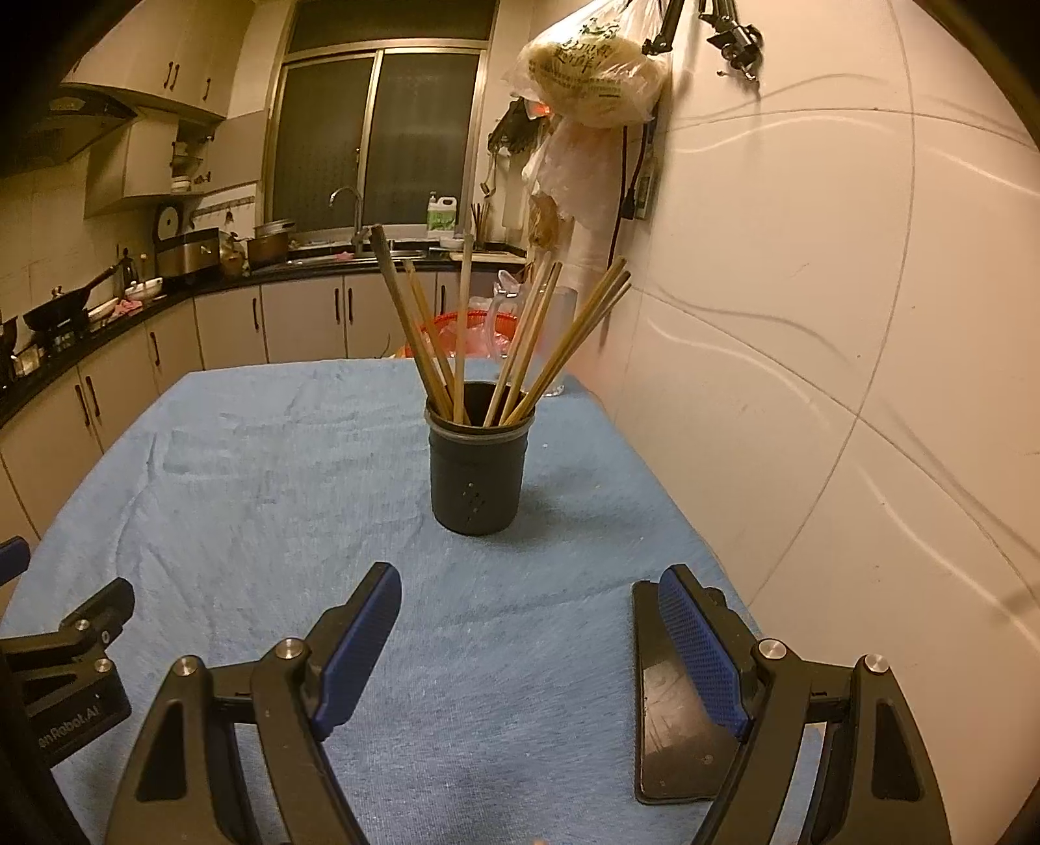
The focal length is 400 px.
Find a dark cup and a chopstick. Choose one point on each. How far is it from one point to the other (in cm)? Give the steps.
Dark cup: pixel (474, 465), depth: about 27.7 cm
Chopstick: pixel (439, 397), depth: about 29.1 cm
Gap in the image plane: about 5.8 cm
Depth gap = 29.1 - 27.7 = 1.4 cm
Distance = sqrt(gap in the image plane^2 + depth gap^2) = sqrt(5.8^2 + 1.4^2) = 6.0 cm
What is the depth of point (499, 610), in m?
0.259
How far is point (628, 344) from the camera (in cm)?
67.7
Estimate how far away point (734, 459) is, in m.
0.429
